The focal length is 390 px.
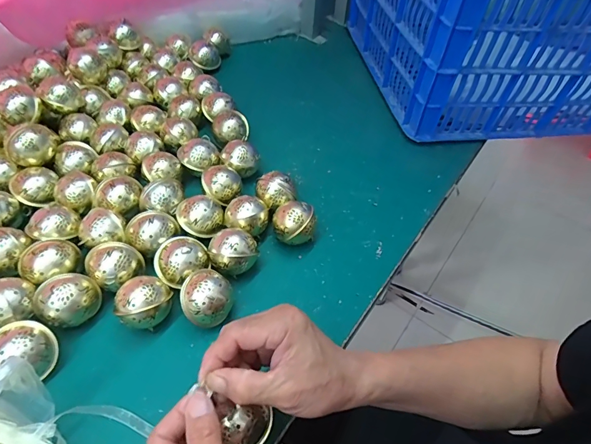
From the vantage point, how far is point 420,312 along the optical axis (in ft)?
4.460

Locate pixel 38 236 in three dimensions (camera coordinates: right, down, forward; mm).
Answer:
(-318, 18, 487)

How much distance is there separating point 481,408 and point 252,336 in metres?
0.257

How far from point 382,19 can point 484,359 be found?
768 millimetres

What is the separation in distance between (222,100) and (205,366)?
0.502 meters

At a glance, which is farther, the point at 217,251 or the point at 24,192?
the point at 24,192

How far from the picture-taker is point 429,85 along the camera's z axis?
24.80 inches

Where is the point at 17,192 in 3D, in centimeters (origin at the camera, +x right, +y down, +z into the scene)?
(-38.5, -4.0, 54.4)

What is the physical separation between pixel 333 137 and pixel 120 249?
39.8cm

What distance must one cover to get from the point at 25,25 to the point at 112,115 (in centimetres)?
63.5

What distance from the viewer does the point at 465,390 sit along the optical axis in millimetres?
381

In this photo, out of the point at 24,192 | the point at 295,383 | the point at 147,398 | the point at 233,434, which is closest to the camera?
the point at 295,383

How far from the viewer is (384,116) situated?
750 millimetres

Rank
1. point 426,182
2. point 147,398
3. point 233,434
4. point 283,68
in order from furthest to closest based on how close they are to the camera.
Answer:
point 283,68
point 426,182
point 147,398
point 233,434

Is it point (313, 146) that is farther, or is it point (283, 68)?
point (283, 68)

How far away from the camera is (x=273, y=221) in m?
0.507

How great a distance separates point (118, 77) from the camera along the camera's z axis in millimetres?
757

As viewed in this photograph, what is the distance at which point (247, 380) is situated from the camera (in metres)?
0.297

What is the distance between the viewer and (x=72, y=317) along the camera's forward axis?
41.9 cm

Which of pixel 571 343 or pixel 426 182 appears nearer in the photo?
pixel 571 343

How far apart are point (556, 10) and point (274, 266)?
1.919 ft

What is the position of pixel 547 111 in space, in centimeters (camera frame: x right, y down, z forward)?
(47.2, -20.6, 73.5)

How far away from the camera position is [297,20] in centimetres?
106.9
